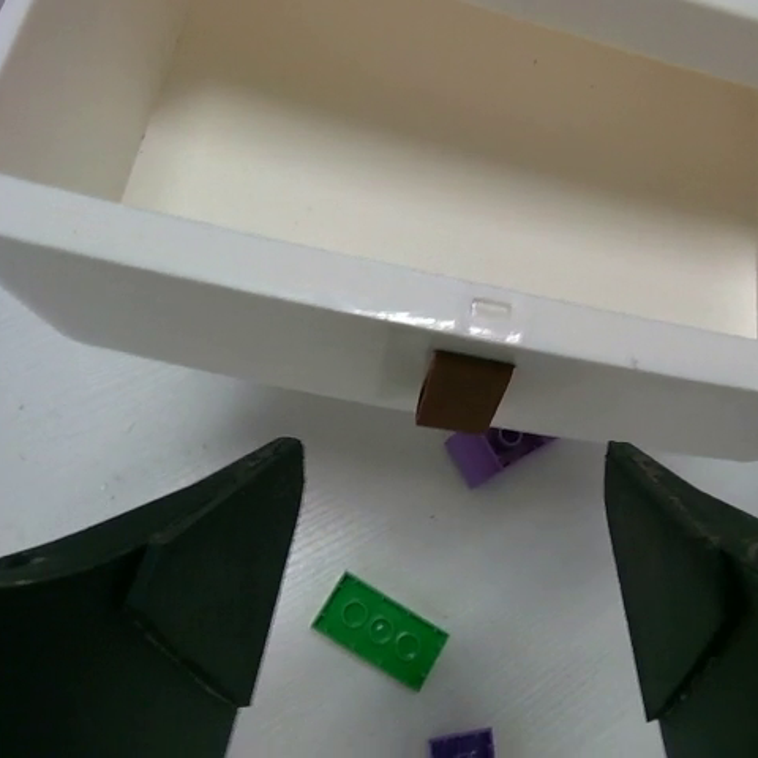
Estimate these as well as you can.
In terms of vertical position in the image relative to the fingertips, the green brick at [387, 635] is further down.
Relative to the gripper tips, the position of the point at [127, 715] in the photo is lower.
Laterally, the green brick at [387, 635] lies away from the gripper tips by 38 millimeters left.
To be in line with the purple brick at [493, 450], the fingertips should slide 16 millimeters right.
